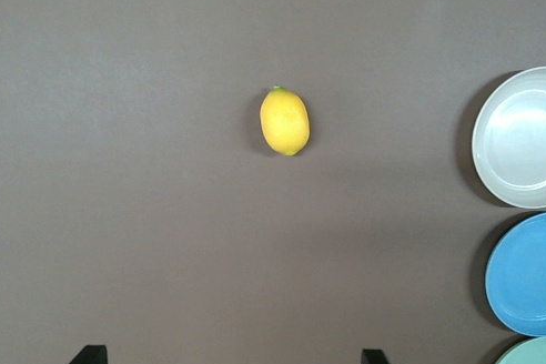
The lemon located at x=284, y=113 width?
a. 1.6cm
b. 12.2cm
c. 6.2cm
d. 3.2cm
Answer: c. 6.2cm
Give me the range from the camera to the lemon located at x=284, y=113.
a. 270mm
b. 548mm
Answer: b. 548mm
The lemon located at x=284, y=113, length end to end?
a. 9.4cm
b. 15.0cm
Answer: a. 9.4cm
